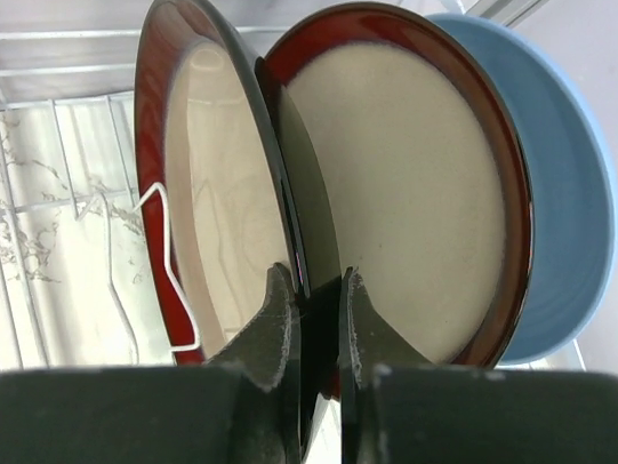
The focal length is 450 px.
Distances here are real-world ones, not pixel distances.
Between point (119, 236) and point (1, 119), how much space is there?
0.098m

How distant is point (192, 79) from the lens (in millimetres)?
201

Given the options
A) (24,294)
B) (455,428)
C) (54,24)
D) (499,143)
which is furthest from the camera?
(24,294)

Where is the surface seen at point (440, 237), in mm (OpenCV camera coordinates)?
(56, 2, 189)

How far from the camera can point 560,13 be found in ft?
1.113

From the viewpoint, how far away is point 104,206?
0.287 m

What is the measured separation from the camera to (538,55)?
17.8 centimetres

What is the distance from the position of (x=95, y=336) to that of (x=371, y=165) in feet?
0.637

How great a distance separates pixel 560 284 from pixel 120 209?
0.848 ft

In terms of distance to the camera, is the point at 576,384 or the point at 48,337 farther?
the point at 48,337

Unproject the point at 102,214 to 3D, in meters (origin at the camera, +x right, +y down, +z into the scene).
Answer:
(-0.131, -0.011, 0.288)

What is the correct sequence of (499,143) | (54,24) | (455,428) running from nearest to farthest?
(455,428) → (499,143) → (54,24)

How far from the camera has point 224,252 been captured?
8.52 inches

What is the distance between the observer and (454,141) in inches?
7.03

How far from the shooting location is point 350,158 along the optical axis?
22.0cm

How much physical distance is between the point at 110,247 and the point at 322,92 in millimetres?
164

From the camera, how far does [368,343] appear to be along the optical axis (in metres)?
0.087

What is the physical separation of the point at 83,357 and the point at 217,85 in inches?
7.31

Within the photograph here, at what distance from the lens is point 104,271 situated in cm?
28.2

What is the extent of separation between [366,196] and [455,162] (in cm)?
4.9

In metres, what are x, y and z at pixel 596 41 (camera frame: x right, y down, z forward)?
(0.219, -0.145, 0.323)

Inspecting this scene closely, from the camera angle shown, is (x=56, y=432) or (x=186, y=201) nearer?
(x=56, y=432)

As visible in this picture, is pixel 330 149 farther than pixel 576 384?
Yes
